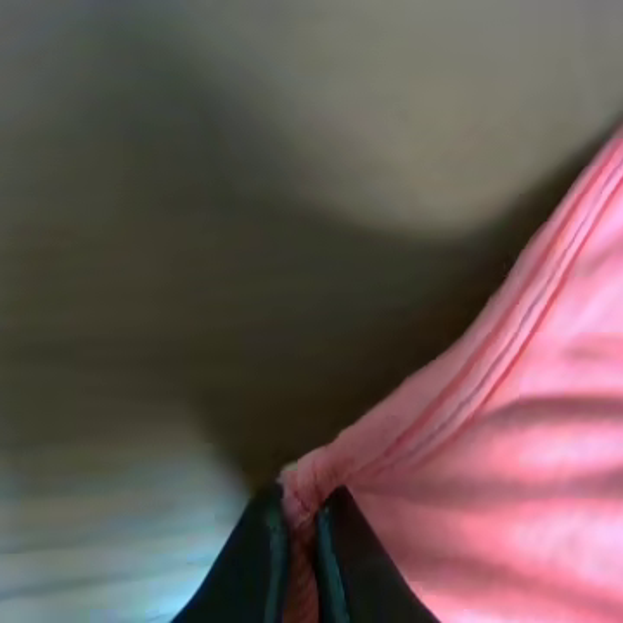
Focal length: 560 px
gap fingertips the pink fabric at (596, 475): 11.5cm
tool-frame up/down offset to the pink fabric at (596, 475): down: 4.4cm
